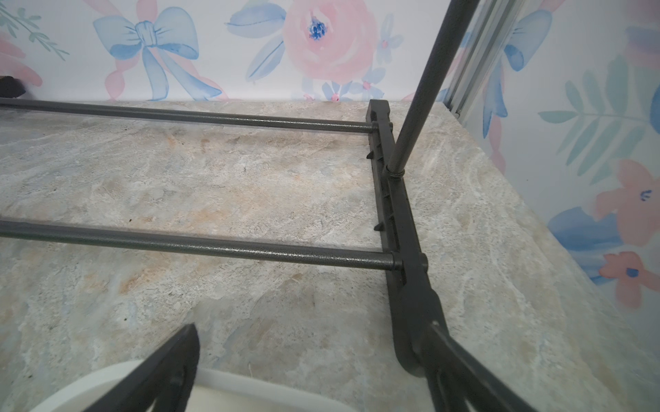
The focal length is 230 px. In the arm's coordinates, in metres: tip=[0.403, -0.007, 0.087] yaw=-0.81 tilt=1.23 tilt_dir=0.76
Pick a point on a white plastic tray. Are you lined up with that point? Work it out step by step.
White plastic tray: at (228, 381)
Where the gripper would land if lowered straight down: (314, 375)
Error right in the image ≈ -0.036 m
Error up in the image ≈ -0.013 m
Image right, in the arm's axes = (cos(yaw), sin(yaw)) = (cos(-0.81), sin(-0.81)) = (0.689, -0.724)
Image up, in the arm's axes = (-sin(yaw), cos(yaw)) = (0.724, 0.689)
Move = error right × image right + error up × image up = -0.036 × (0.689, -0.724) + (-0.013) × (0.724, 0.689) = (-0.034, 0.017) m
New position = tip + move = (0.403, -0.007) + (-0.034, 0.017) = (0.369, 0.010) m
Distance to move = √((-0.034)² + 0.017²) = 0.038 m
Lined up (within 0.02 m)? 0.038 ≥ 0.02, so no
